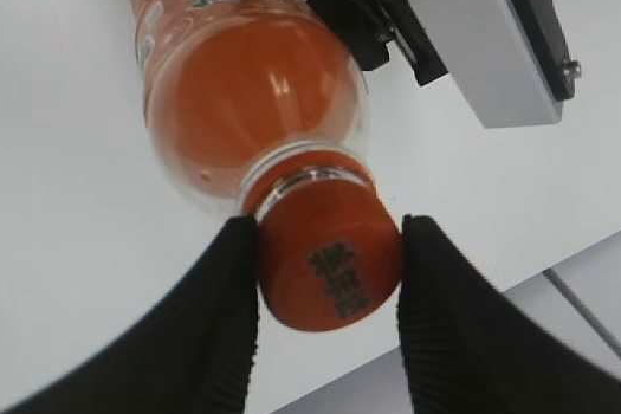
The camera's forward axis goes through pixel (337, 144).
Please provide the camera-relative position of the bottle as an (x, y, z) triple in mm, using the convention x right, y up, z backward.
(-20, 10, -138)

